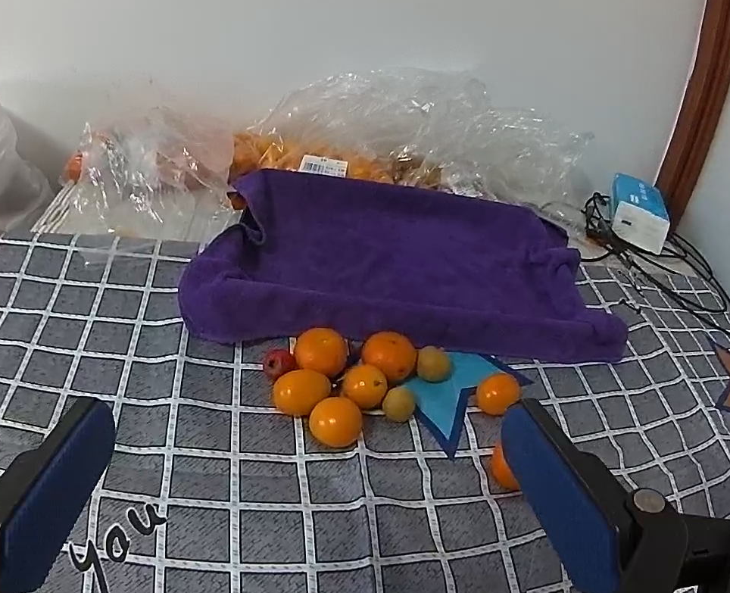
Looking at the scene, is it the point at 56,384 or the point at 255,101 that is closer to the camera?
the point at 56,384

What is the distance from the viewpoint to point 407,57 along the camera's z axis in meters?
0.566

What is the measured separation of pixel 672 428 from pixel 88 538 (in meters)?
0.457

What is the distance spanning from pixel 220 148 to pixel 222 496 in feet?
1.232

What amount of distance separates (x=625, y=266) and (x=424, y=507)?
0.454 metres

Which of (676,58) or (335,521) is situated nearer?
(335,521)

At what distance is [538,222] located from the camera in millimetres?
521

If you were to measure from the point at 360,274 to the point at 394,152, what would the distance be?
0.750 feet

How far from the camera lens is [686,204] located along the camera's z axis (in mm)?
694

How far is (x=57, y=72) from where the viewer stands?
1.629 feet

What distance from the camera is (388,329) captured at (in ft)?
1.211

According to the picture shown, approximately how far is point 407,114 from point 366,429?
0.422 metres

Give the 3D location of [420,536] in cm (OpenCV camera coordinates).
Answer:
(3.7, 14.4, 25.3)

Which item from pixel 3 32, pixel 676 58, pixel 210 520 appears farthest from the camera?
pixel 676 58

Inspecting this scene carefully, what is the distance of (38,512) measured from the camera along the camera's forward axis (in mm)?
63

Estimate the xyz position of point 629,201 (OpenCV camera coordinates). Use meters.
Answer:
(0.386, -0.129, 0.586)

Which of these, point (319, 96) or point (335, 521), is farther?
point (319, 96)

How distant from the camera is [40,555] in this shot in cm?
6.0

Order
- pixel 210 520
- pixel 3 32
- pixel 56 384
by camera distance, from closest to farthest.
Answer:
1. pixel 210 520
2. pixel 56 384
3. pixel 3 32

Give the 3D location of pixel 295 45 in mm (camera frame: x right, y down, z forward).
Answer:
(-83, -325, 538)

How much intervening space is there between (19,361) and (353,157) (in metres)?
0.434

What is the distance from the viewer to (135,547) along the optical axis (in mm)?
212

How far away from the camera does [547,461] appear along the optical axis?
0.299ft
